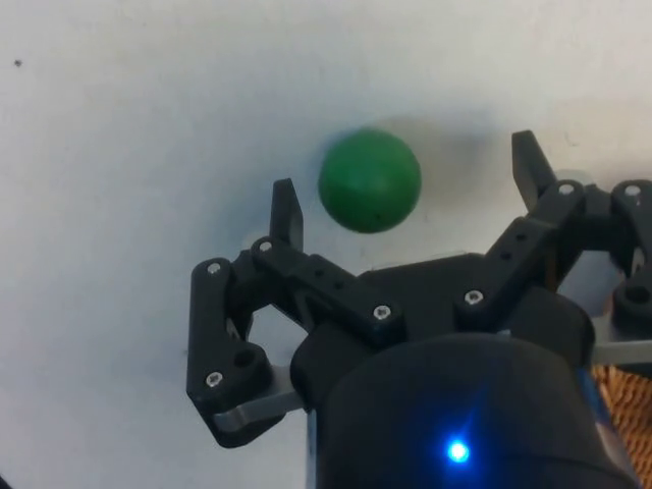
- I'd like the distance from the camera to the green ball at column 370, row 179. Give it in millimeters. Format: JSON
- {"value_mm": 241}
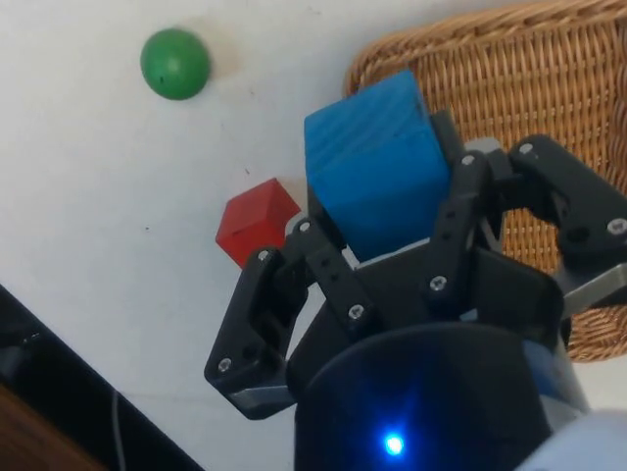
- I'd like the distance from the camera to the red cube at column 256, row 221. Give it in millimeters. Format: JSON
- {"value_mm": 436}
